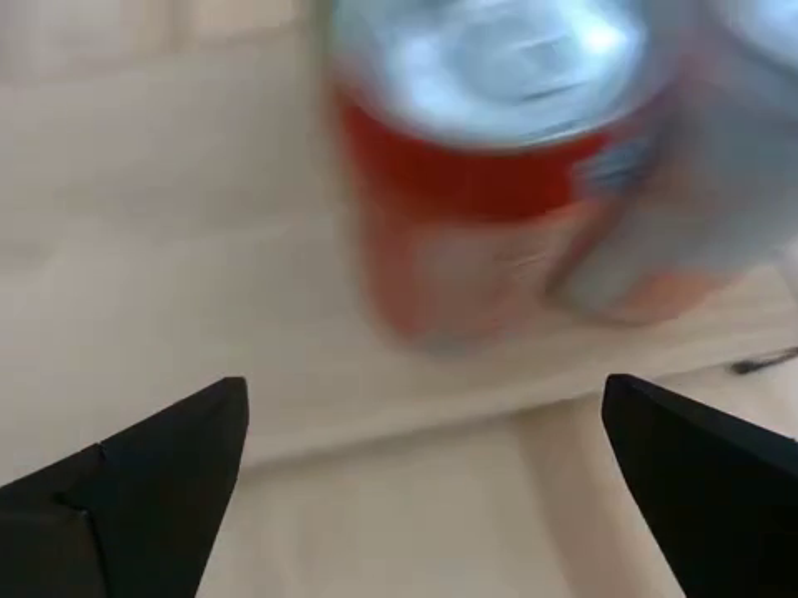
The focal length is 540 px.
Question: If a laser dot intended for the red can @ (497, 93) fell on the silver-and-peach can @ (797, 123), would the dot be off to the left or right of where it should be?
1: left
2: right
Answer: 2

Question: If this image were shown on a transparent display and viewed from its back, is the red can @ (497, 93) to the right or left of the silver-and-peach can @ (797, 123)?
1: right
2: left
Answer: 1

